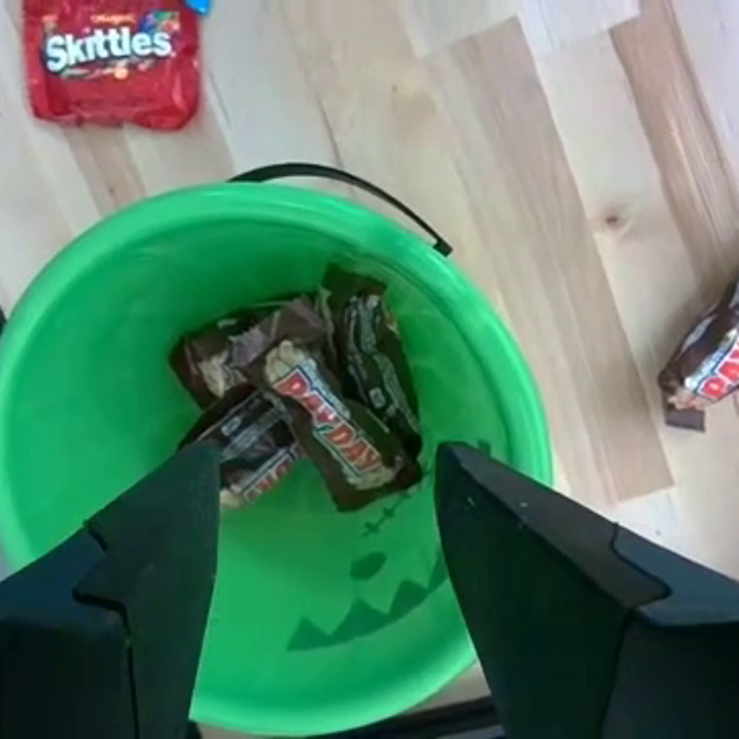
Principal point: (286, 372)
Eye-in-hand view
Question: hey, could you tell me where the red candy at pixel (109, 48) is compared to the gripper's fingertips? i'd like x, y, z in millimeters, with the camera's axes being x right, y down, z forward.
Answer: [-88, -160, 188]

